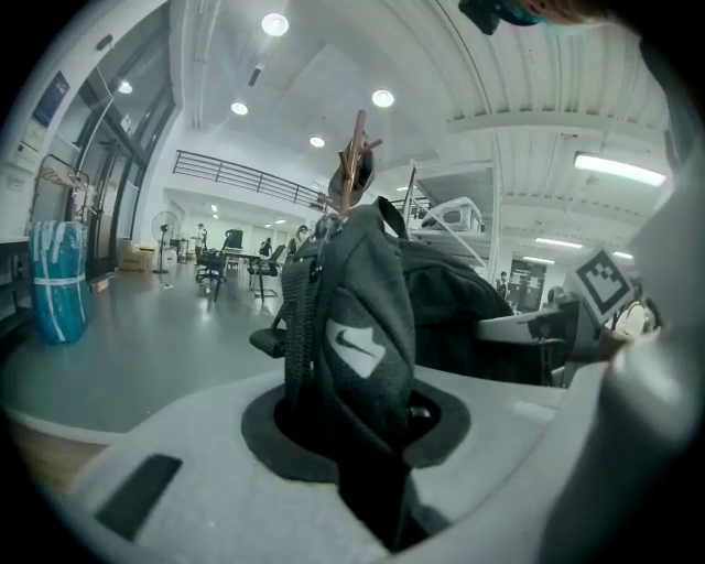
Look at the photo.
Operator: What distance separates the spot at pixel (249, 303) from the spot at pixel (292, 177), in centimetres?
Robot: 534.1 cm
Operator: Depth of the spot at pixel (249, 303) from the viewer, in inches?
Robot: 93.0 in
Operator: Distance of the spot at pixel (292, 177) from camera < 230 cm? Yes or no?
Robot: No
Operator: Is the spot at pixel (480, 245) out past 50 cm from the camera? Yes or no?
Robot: Yes
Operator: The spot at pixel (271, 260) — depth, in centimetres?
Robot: 290.6 cm
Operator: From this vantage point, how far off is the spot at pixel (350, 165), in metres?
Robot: 0.479 m
